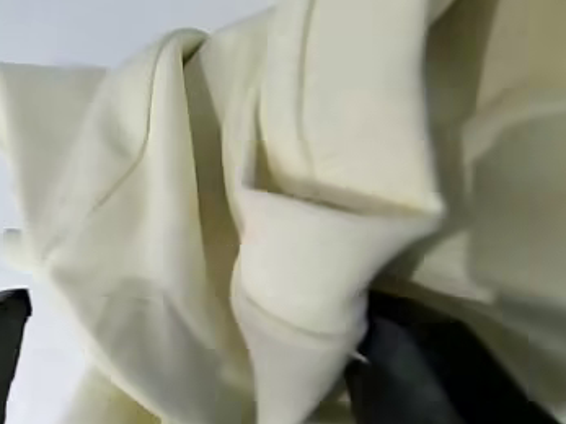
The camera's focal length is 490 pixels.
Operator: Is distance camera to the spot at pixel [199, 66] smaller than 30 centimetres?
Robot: Yes.
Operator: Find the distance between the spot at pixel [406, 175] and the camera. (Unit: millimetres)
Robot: 75
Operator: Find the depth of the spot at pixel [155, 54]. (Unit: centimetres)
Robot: 12.4
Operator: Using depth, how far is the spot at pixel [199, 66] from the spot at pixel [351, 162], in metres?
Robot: 0.066
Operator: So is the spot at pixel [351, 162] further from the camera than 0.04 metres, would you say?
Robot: Yes.
